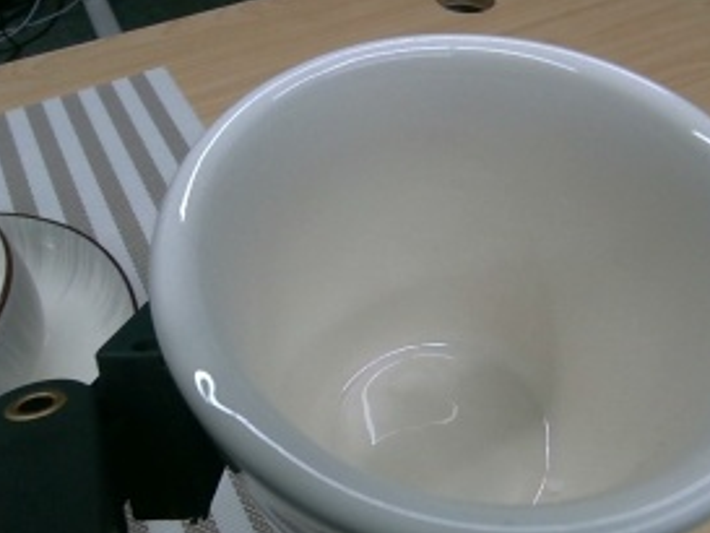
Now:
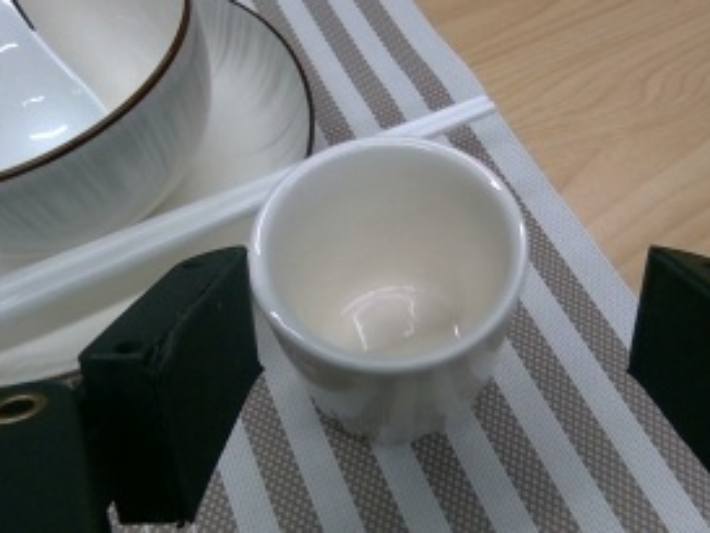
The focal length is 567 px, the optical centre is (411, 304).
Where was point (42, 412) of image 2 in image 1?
on the gripper
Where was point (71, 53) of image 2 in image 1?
out of view
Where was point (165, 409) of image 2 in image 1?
on the gripper
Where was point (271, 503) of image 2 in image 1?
out of view
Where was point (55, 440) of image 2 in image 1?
on the gripper
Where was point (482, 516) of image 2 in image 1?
out of view
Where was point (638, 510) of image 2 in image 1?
out of view
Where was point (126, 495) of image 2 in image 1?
on the gripper
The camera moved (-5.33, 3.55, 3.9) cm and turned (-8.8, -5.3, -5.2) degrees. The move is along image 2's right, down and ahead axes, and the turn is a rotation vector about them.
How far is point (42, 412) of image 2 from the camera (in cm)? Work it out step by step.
Same point in image 1: it moves with the camera, so can't triangulate
Estimated depth ≈ 6.8 cm
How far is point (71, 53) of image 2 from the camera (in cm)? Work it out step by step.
Same point in image 1: out of view, so can't triangulate
Estimated depth ≈ 19.4 cm
